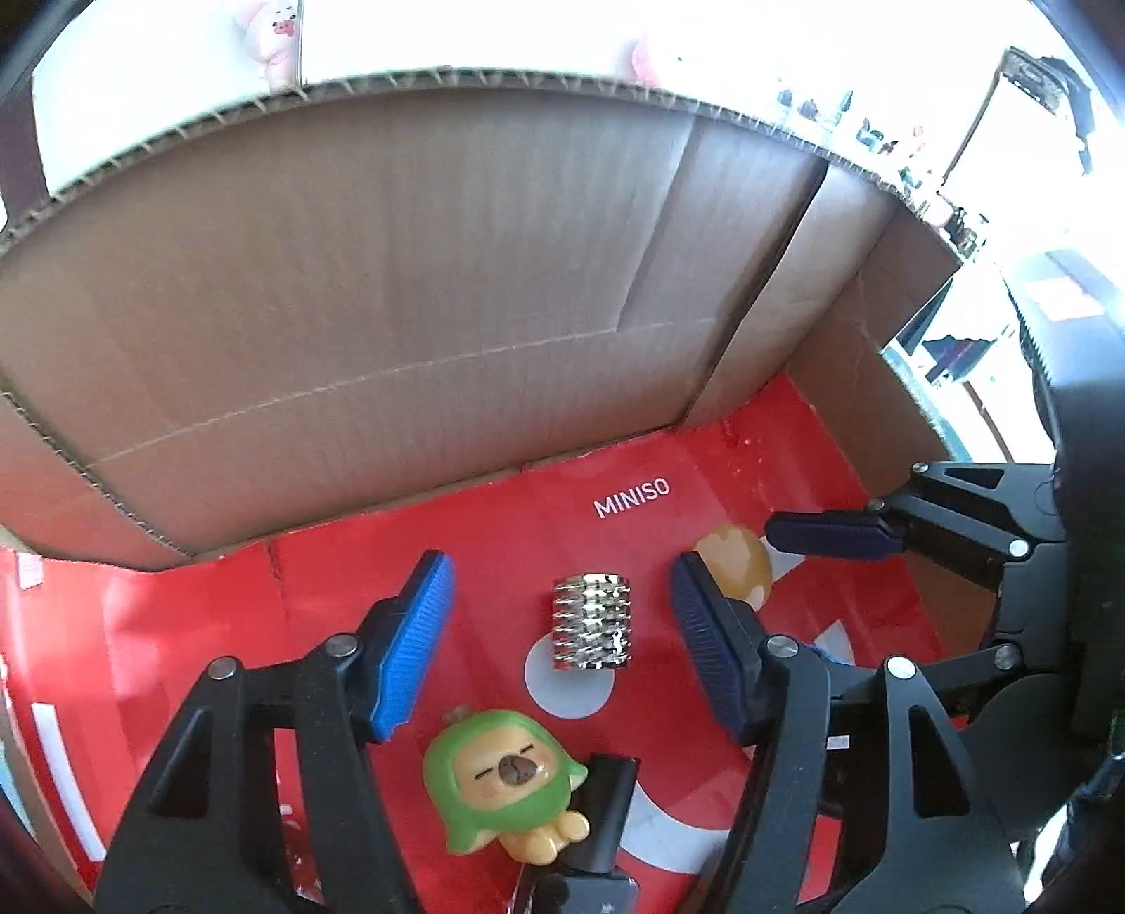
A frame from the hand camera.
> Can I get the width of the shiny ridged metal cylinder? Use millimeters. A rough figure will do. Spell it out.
twenty-four millimetres
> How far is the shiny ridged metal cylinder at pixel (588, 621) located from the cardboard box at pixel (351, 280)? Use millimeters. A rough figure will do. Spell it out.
one hundred seven millimetres
